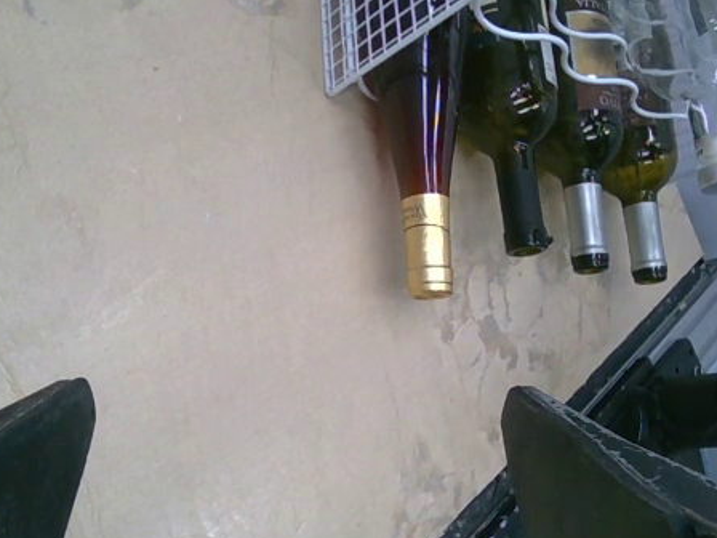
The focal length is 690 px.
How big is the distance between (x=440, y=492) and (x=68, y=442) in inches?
13.88

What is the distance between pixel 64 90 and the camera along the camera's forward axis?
34.4 cm

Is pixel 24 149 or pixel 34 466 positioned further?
pixel 24 149

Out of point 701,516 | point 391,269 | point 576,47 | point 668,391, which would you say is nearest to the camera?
point 701,516

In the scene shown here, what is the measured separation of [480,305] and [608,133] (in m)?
0.177

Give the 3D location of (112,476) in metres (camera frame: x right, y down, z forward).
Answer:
(-0.114, 0.096, 0.313)

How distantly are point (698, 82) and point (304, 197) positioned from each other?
0.304 m

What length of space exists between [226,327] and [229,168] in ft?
0.306

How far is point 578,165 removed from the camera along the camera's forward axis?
0.559 metres

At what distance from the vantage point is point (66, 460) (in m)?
0.130

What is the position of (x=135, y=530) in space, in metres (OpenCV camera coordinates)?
(-0.104, 0.122, 0.314)

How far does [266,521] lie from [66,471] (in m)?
0.250

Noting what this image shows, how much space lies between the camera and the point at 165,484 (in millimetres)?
329

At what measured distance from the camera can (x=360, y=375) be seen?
42.7 cm

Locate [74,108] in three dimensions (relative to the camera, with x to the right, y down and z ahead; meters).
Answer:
(-0.145, -0.082, 0.345)

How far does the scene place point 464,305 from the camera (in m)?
0.506

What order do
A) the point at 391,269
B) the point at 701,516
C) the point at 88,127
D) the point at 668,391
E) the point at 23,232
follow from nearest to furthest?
the point at 701,516
the point at 23,232
the point at 88,127
the point at 391,269
the point at 668,391

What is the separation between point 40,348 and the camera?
1.004ft

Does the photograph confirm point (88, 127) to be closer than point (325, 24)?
Yes

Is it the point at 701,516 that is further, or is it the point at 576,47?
the point at 576,47

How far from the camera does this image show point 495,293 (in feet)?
1.747

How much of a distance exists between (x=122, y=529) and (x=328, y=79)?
0.303 m

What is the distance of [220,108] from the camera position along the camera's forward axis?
40.4 centimetres
